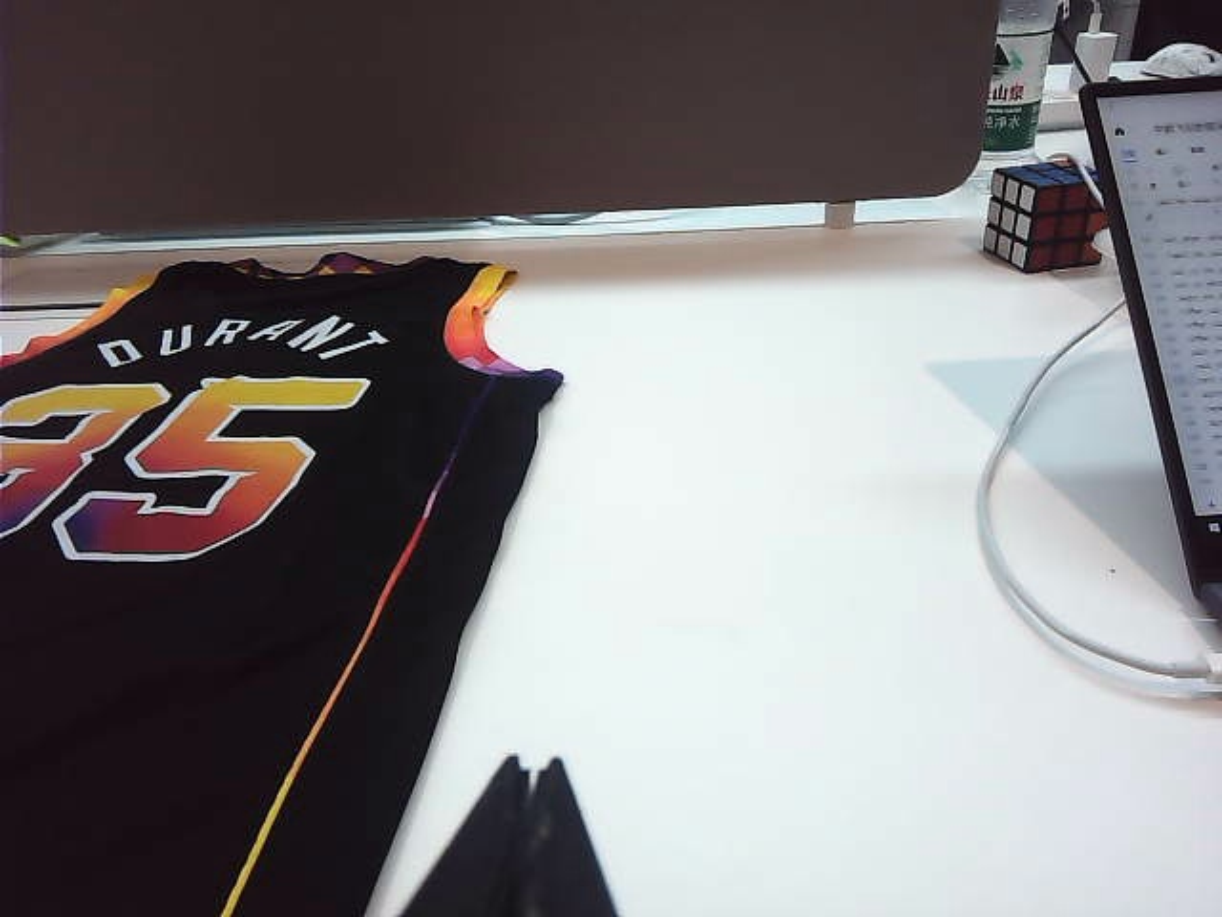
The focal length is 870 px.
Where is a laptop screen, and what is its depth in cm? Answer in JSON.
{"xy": [1175, 287], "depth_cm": 32.3}
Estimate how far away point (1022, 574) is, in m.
0.337
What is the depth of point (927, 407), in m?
0.453
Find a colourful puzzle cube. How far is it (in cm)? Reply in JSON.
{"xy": [1043, 214], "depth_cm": 58.5}
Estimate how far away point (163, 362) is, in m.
0.562
